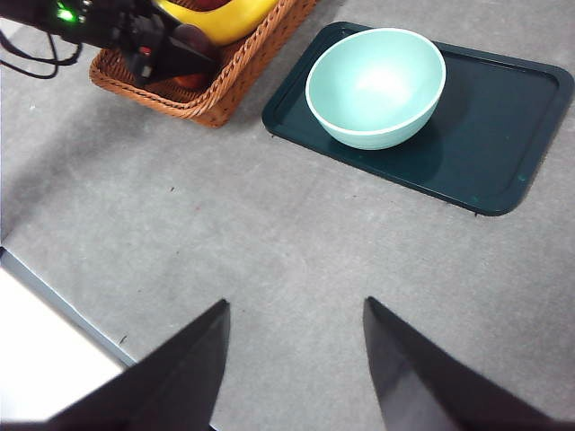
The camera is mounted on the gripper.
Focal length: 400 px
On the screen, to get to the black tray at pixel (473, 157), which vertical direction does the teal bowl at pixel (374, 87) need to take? Down
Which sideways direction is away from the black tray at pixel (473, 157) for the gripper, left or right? Left
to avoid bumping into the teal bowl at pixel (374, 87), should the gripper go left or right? Left
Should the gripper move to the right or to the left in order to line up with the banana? Left
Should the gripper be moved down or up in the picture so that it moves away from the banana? Down
